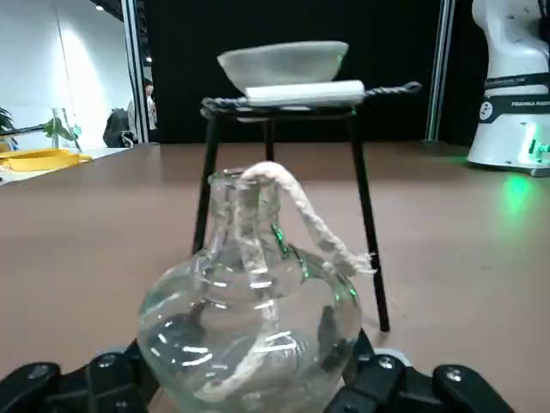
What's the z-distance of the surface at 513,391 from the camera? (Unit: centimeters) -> 15.4 cm
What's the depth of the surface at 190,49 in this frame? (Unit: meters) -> 1.219 m
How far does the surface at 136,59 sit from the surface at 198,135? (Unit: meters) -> 0.339 m
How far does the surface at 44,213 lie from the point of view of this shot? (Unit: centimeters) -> 42.5 cm
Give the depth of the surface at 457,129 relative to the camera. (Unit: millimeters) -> 1206 mm
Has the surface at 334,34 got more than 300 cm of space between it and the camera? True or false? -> false
